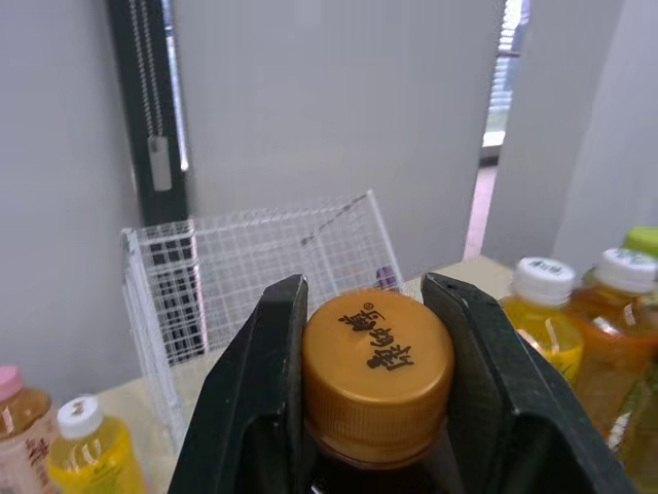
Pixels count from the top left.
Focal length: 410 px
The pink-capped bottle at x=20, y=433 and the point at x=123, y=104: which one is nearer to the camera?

pink-capped bottle at x=20, y=433

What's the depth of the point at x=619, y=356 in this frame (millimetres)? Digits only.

246

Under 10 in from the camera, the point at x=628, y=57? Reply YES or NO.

NO

